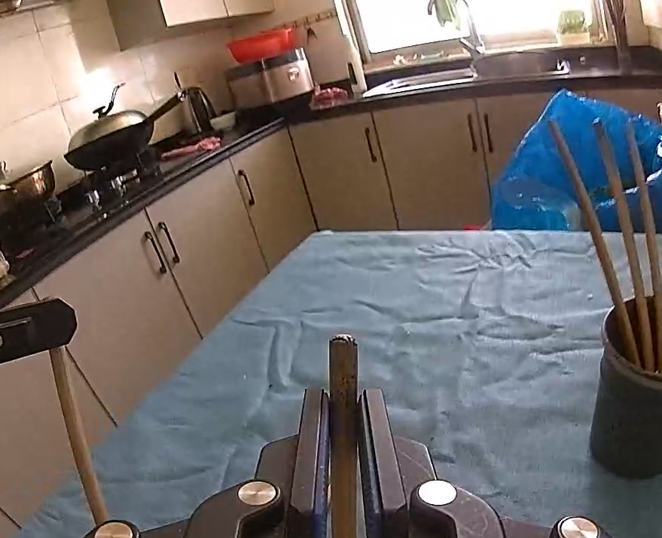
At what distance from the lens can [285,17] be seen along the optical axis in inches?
80.79

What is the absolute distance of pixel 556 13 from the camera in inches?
62.48

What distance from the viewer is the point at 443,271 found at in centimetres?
54.6

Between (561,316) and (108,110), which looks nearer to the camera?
(561,316)

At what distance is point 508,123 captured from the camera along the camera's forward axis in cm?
136.9

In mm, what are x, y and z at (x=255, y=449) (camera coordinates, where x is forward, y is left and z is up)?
(368, 64, -152)

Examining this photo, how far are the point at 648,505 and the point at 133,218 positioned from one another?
121.1 centimetres

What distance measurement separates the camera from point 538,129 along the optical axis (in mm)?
722

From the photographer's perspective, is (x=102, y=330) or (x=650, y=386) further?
(x=102, y=330)

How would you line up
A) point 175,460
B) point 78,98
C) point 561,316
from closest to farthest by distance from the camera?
point 175,460 < point 561,316 < point 78,98

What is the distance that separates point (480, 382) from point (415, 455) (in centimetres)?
31.0

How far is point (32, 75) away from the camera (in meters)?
1.302

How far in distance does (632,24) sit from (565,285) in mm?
1595

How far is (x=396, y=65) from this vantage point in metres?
1.987

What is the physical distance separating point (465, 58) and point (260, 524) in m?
2.067

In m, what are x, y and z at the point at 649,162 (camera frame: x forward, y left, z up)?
(0.667, -0.566, 0.195)

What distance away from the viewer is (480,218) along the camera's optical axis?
1589 millimetres
